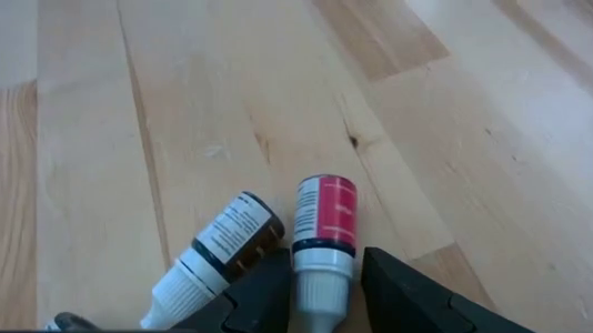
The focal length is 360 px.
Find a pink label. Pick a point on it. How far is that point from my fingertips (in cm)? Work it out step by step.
Where the fingertips would meet: at (330, 266), depth ≈ 11.0 cm
Pink label: at (337, 189), depth ≈ 10.4 cm
Ahead = object depth - fingertip depth = 10.4 - 11.0 = -0.6 cm
Right of the fingertips ≈ 0.1 cm
Down from the fingertips ≈ -2.3 cm
Straight-line distance = sqrt(ahead^2 + right^2 + down^2) = sqrt((-0.6)^2 + 0.1^2 + (-2.3)^2) = 2.4 cm
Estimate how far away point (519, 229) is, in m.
0.112
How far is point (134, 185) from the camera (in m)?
0.135
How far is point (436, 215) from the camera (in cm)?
11.7
